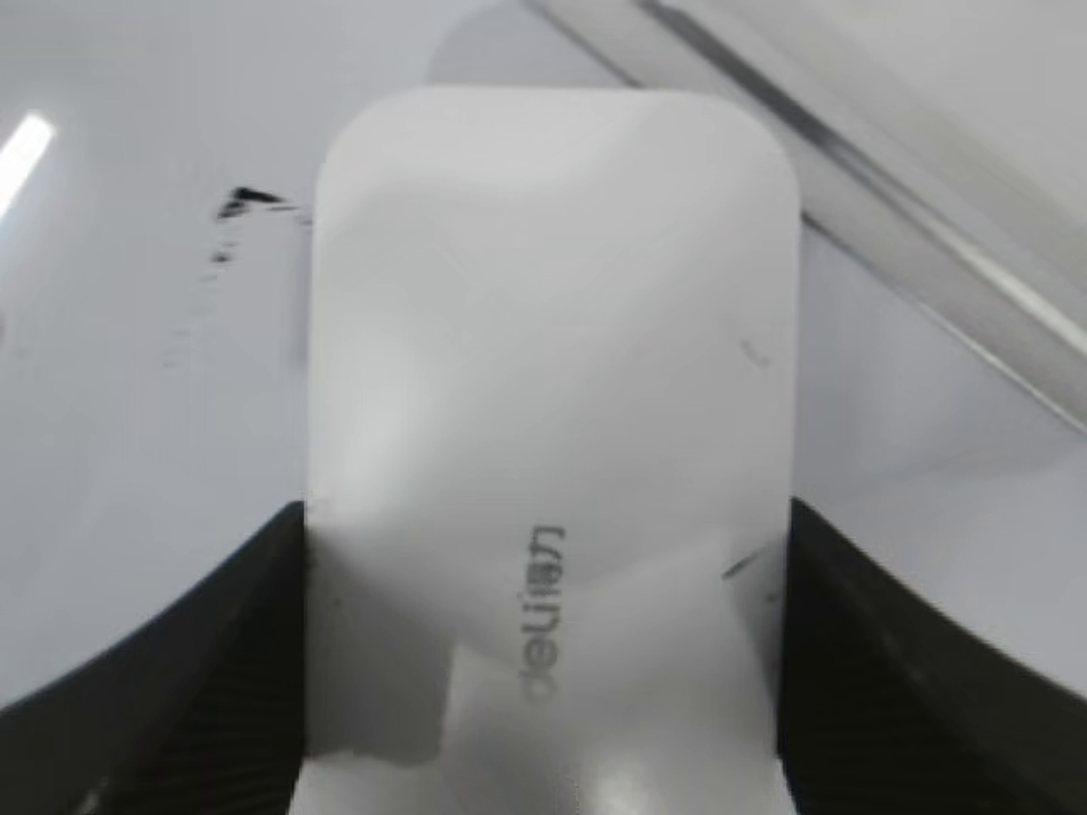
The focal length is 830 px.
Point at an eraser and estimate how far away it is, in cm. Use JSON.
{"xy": [544, 308], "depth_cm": 10.1}
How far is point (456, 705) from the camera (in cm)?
10.4
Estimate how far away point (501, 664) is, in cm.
10.3
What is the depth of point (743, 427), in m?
0.102
